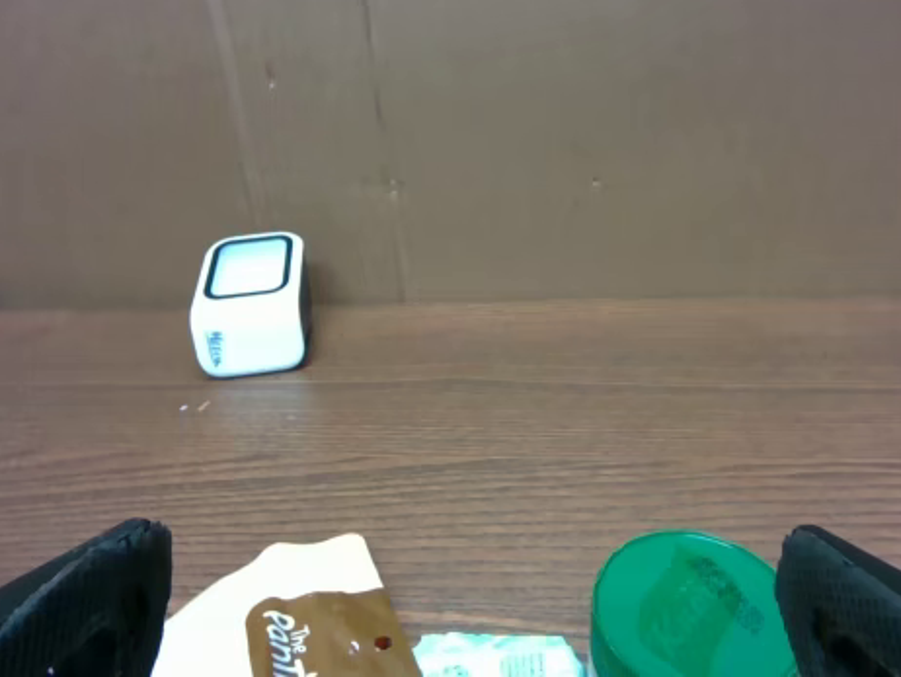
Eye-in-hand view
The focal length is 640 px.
Operator: From the fingertips, how far forward (along the gripper axis) is the packet at (295, 619) in mm? Tell me briefly.
Robot: 119 mm from the fingertips.
Operator: Relative to the hand, does the packet at (295, 619) fall on the left or right? Tell me briefly.
Robot: Hmm, left.
